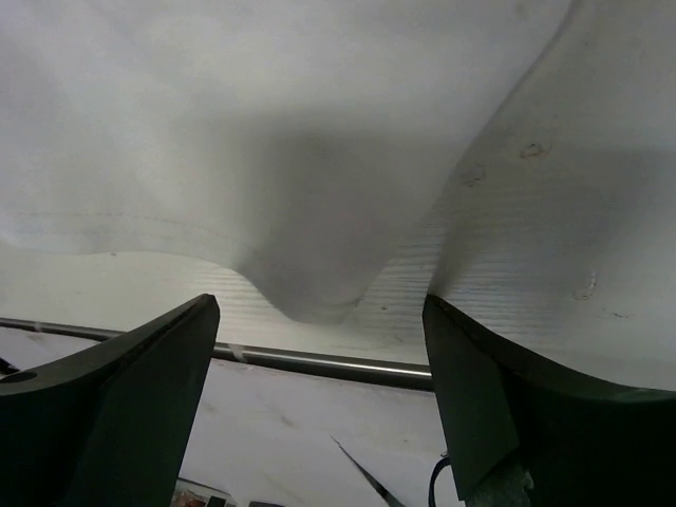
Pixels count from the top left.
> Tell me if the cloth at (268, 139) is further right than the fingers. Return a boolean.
False
